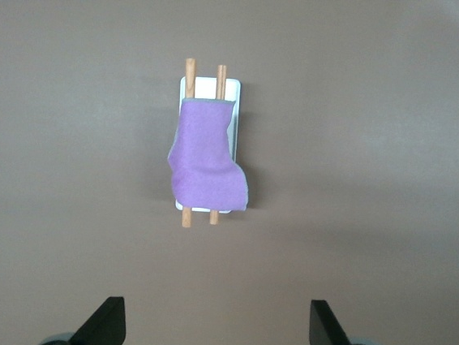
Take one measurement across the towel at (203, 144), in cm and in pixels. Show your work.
Real span ≈ 16.2 cm
Opposite edges: (196, 98), (213, 209)
Span in pixels = √((213 - 196)² + (209 - 98)²) = 112 px
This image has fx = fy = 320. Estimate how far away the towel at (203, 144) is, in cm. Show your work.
Distance from the camera = focal length · real span / span in pixels = 320 · 16.2 / 112 = 46.3 cm
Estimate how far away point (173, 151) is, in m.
0.47
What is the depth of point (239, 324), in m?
0.63
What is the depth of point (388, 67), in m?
0.55
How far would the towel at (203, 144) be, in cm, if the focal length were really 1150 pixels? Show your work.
Distance from the camera = focal length · real span / span in pixels = 1150 · 16.2 / 112 = 166.3 cm
